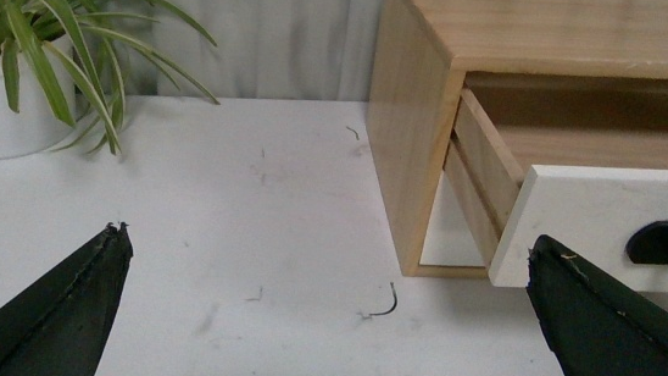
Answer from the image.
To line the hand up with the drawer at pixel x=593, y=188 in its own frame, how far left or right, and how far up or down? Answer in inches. 5.6 right, then 2.8 down
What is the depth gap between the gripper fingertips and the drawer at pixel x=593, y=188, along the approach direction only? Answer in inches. 4.2
